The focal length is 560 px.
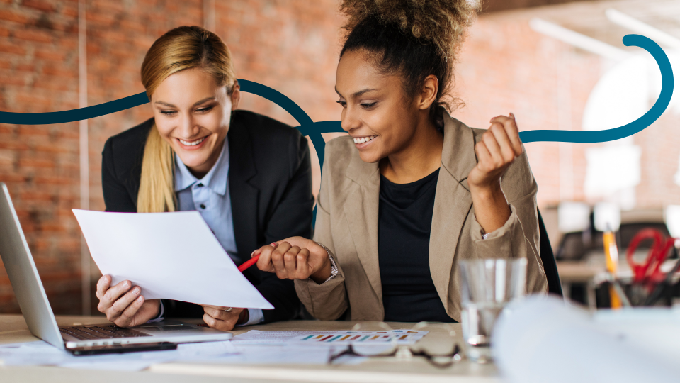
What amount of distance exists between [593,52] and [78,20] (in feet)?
21.5

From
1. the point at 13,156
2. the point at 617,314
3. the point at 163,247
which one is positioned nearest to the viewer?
the point at 617,314

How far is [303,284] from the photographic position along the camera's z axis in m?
1.25

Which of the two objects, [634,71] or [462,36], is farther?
[634,71]

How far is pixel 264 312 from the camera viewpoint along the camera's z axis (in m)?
1.20

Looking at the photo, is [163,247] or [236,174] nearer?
[163,247]

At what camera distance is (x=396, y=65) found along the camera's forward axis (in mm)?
1358

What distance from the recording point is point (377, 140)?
4.40ft

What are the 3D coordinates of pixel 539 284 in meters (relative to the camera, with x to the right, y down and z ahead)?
(0.42, 0.20, 1.19)

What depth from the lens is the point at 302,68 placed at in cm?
477

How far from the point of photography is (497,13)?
17.2ft

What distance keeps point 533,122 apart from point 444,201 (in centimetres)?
594

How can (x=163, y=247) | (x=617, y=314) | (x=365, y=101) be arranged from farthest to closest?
(x=365, y=101), (x=163, y=247), (x=617, y=314)

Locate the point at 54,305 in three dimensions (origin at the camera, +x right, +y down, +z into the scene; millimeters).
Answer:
(-1744, 695, 3414)

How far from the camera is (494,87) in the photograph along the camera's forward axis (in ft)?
20.9

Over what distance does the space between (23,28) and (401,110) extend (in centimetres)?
286

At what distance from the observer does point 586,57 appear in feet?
24.5

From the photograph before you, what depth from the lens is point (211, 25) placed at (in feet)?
13.9

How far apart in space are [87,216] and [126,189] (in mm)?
704

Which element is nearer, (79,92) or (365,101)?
(365,101)

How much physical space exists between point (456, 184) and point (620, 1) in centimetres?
426

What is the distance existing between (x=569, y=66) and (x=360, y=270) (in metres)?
6.91

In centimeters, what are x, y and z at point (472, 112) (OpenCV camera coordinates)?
(142, -85, 598)
